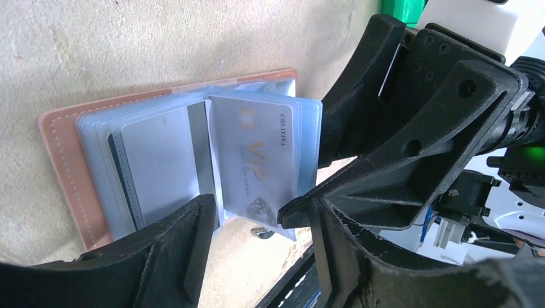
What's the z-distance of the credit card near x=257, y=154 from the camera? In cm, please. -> 15.4
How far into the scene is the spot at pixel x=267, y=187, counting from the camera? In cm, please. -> 16.1
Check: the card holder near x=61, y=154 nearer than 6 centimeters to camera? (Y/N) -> N
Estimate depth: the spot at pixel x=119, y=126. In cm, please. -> 11.4
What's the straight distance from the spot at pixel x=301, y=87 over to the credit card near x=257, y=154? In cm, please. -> 10.0
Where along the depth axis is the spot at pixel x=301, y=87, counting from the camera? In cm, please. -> 23.1
